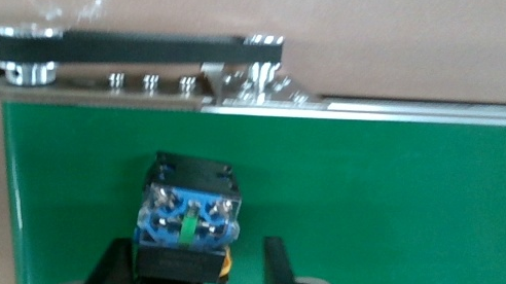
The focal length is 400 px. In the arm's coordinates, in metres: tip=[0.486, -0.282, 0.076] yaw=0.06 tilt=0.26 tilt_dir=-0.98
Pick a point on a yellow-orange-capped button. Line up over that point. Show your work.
Yellow-orange-capped button: pixel (188, 211)
Spot straight below the gripper: (198, 258)
Offset right in the picture ≈ -0.004 m
Offset up in the picture ≈ 0.037 m
Picture right, in the arm's axes = (cos(yaw), sin(yaw)) = (cos(0.06), sin(0.06)) = (0.998, 0.060)
Picture up, in the arm's axes = (-sin(yaw), cos(yaw)) = (-0.060, 0.998)
Move = offset right * picture right + offset up * picture up = -0.004 * (0.998, 0.060) + 0.037 * (-0.060, 0.998) = (-0.006, 0.037) m
Target = tip + move = (0.486, -0.282) + (-0.006, 0.037) = (0.480, -0.245) m
Length of the move = sqrt((-0.006)^2 + 0.037^2) = 0.037 m
Lined up before moving (within 0.02 m)? 0.037 >= 0.02, so no
